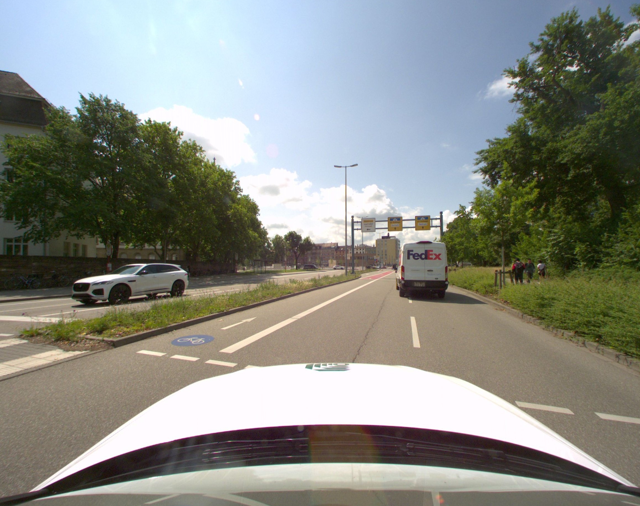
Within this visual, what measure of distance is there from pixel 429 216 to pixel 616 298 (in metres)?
29.1

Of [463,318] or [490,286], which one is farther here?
[490,286]

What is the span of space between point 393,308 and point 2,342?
30.5ft

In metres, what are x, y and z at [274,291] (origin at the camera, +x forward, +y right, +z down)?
(11.91, -2.03, 1.72)

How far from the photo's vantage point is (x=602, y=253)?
47.1 ft

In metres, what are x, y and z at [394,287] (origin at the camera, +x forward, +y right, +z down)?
(17.60, 4.90, 2.24)

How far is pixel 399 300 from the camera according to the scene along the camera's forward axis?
1104cm

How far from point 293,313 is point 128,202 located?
2114 centimetres

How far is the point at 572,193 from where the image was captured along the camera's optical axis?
61.8 feet

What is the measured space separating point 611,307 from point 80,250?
1747 inches

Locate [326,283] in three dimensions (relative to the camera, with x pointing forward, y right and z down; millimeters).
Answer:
(17938, 437, 2042)

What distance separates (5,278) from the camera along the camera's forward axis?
17452 millimetres

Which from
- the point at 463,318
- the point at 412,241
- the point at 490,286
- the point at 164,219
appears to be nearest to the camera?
the point at 463,318

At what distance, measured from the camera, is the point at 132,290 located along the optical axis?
11.2 metres

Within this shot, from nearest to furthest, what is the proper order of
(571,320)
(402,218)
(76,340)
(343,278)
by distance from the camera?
(76,340) < (571,320) < (343,278) < (402,218)

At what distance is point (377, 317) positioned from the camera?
743 cm

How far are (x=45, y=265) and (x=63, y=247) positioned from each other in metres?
13.4

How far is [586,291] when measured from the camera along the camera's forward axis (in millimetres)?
5672

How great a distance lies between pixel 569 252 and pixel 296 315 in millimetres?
19406

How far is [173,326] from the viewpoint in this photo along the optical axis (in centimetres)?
593

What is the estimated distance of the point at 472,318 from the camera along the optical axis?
731 cm

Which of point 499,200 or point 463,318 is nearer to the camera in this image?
point 463,318

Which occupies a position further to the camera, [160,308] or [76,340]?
[160,308]
